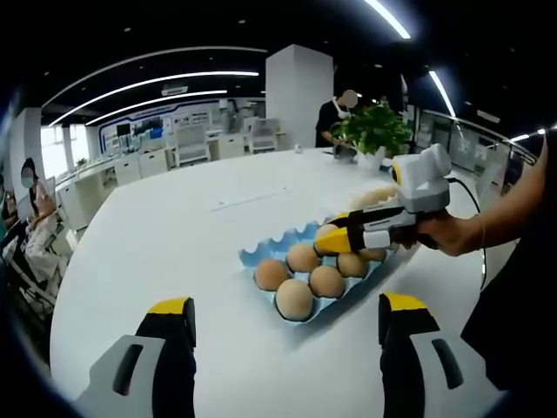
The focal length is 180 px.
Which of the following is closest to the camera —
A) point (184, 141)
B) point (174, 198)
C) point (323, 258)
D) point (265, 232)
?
point (323, 258)

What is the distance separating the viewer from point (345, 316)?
19.4cm

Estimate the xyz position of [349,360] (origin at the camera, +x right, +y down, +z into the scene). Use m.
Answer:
(0.069, 0.158, 0.139)

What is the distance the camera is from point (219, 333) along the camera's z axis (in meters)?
0.17

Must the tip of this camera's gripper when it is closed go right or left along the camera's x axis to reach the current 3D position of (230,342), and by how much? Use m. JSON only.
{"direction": "left", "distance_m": 0.058}

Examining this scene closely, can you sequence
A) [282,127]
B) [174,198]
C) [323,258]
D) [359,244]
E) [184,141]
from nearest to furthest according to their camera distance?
[359,244]
[323,258]
[174,198]
[184,141]
[282,127]

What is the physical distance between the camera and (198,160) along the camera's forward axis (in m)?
2.25

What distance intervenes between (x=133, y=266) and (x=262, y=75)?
584.7cm

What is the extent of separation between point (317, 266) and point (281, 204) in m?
0.26

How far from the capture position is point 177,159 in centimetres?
206.1

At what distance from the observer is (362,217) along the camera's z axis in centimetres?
25.1

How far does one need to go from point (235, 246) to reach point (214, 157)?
2.55 metres

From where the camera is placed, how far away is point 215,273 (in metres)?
0.26

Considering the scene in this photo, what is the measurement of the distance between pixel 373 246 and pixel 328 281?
0.07 metres

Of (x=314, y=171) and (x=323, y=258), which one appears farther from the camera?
(x=314, y=171)

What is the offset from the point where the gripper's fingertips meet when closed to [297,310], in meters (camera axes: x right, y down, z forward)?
(0.016, 0.050, 0.046)

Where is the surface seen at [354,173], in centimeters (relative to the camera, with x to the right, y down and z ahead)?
(30.2, -16.3, 73.9)

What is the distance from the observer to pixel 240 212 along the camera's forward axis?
1.417ft

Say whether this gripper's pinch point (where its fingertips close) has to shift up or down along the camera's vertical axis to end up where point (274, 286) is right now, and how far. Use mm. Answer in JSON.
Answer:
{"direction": "down", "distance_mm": 36}

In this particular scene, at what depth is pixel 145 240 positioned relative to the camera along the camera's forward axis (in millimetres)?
319

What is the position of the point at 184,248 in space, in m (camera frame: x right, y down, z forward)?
(-0.187, 0.069, 0.309)

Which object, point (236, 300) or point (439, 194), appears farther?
point (236, 300)

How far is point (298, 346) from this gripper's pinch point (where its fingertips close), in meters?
0.10

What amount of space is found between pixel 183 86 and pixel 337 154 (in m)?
6.13

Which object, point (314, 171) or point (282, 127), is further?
point (282, 127)

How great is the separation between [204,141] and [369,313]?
8.460ft

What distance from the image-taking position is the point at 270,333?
0.582 ft
